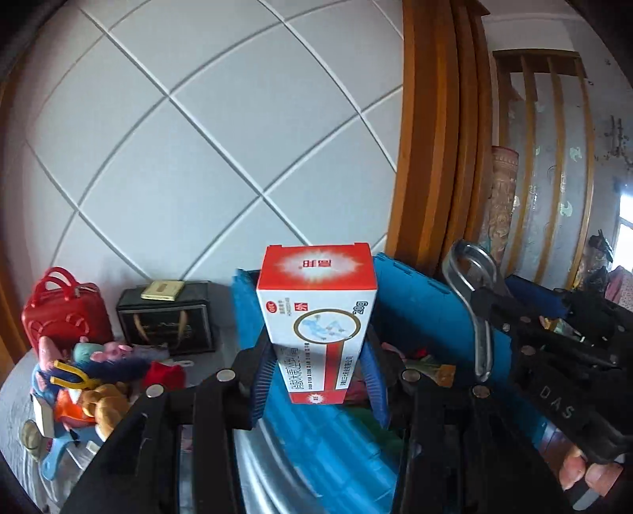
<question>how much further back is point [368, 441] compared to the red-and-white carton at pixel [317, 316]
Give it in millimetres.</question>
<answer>76 millimeters</answer>
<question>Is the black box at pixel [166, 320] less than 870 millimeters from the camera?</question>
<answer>yes</answer>
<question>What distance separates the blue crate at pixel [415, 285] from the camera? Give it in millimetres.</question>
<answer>554 millimeters</answer>
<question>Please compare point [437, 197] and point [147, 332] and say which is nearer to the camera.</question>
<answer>point [147, 332]</answer>
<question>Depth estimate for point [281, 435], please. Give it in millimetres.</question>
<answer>317 millimeters</answer>
